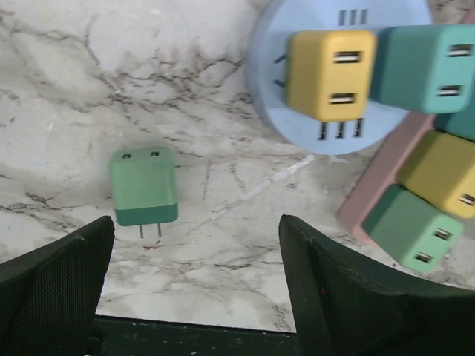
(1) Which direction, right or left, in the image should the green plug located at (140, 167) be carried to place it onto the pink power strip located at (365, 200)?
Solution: right
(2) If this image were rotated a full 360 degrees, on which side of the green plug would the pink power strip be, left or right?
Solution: right
